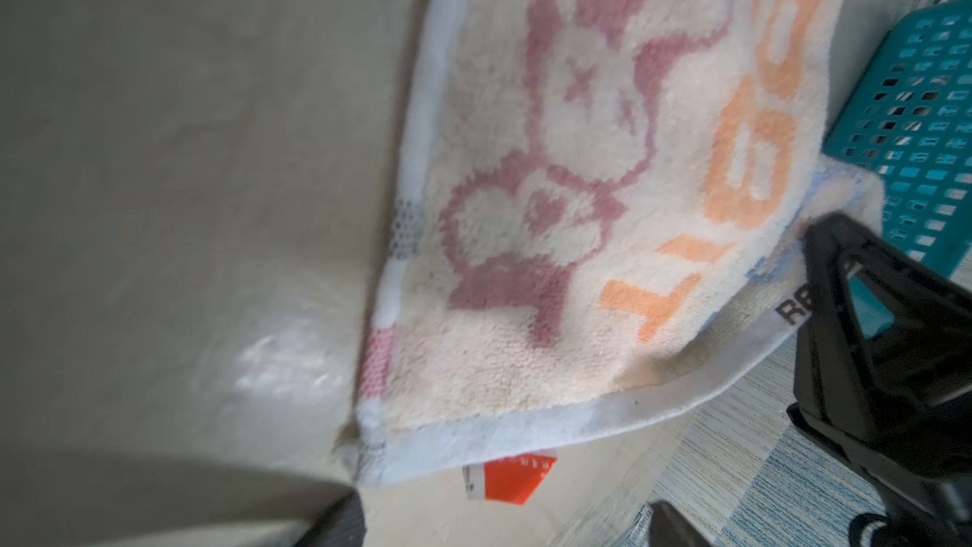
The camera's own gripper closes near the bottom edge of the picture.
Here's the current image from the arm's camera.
Taken left-right from the claw, the teal basket @ [934, 141] is located 31.5 centimeters to the right.
To reach the lettered towel @ [611, 162], the hand has to go right.
To be aimed dead at the lettered towel @ [611, 162], I should move in my camera view up.
Looking through the camera, the teal basket @ [934, 141] is about 26.4 centimeters away.
Aligning the fingers with the teal basket @ [934, 141], as seen in the wrist camera, takes a vertical move of 7.3 centimeters up.
